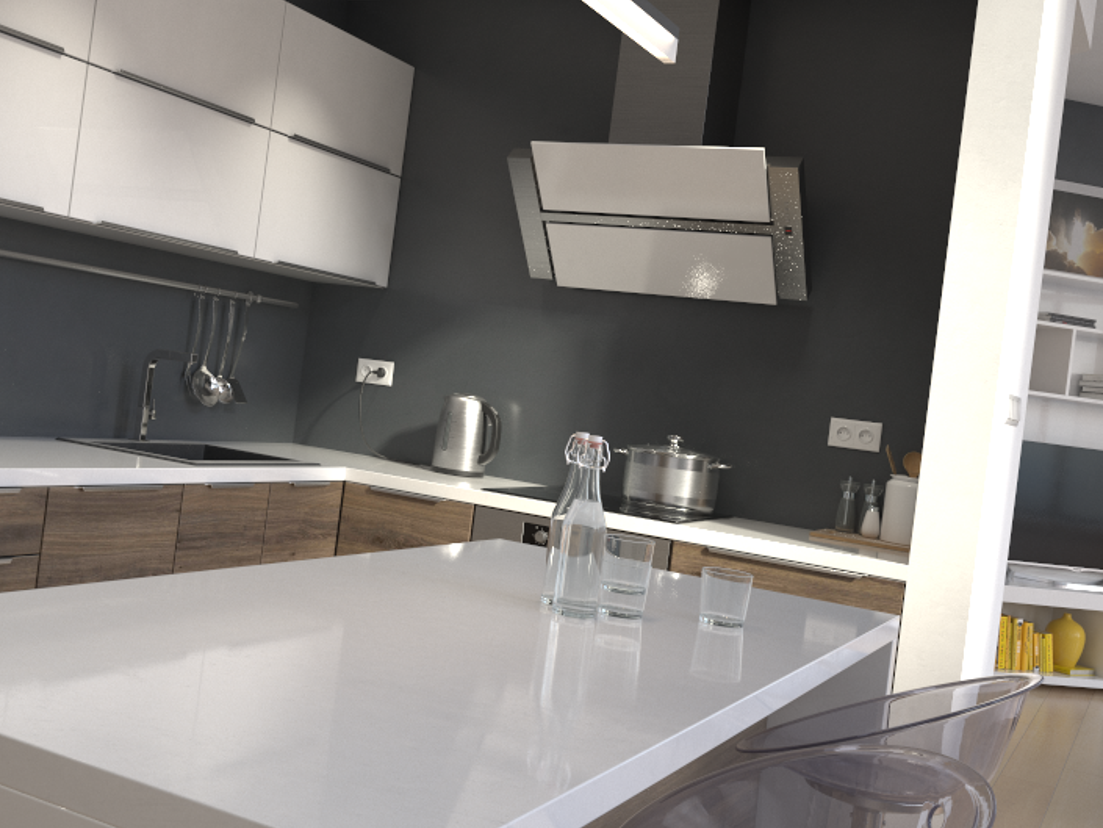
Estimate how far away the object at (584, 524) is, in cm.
210.5
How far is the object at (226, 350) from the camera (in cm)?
460.8
